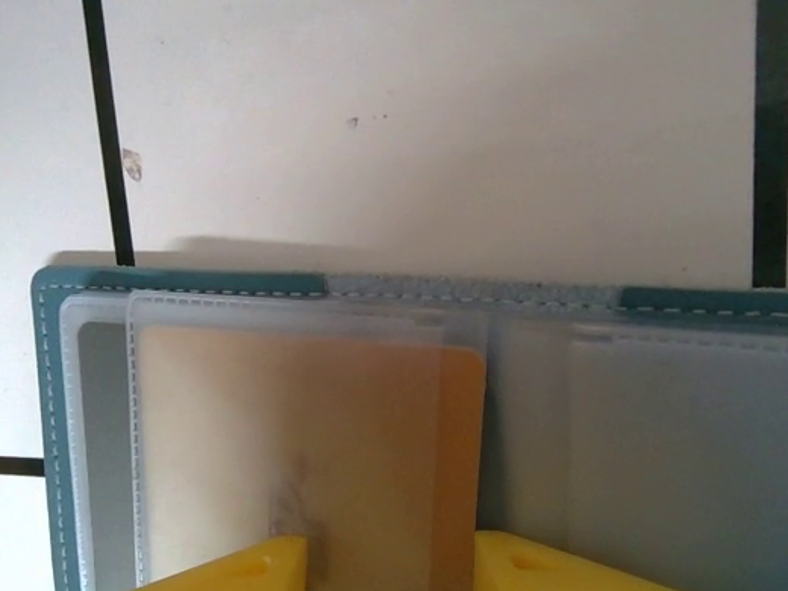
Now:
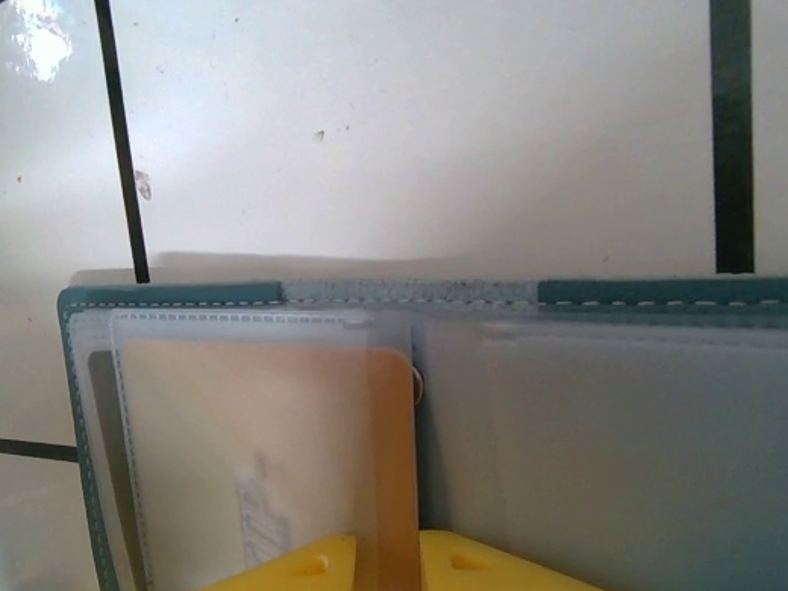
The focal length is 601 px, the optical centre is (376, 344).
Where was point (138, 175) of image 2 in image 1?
[126, 153]
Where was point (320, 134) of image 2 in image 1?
[353, 120]
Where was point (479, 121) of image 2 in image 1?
[528, 118]
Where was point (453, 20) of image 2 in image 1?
[505, 16]
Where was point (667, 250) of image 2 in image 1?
[708, 247]
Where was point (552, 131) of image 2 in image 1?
[602, 130]
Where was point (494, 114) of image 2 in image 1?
[544, 111]
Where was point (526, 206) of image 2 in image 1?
[573, 202]
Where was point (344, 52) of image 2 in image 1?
[384, 38]
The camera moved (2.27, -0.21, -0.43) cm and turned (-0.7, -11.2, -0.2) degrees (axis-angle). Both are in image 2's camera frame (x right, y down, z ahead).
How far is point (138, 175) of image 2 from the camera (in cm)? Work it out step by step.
Same point in image 1: (126, 153)
Lens distortion: small
With the camera's turn undone = (126, 153) rotated by (0.7, 11.2, 0.2) degrees = (255, 156)
Parallax in x = 255 − 138 = 117 px
Pixels from centre = 255 − 376 = -121 px
Depth = (focal length × move right − pixels from centre × move ahead) / parallax = (601 × 2.27 − (-121) × (-0.43)) / 117 = (1364.27 − 52.03) / 117 = 1312.24 / 117 = 11.2 cm
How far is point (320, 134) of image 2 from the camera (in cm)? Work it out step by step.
Same point in image 1: (353, 120)
Lens distortion: small
With the camera's turn undone = (353, 120) rotated by (0.7, 11.2, 0.2) degrees = (472, 109)
Parallax in x = 472 − 320 = 152 px
Pixels from centre = 472 − 376 = 96 px
Depth = (focal length × move right − pixels from centre × move ahead) / parallax = (601 × 2.27 − 96 × (-0.43)) / 152 = (1364.27 − (-41.28)) / 152 = 1405.55 / 152 = 9.2 cm
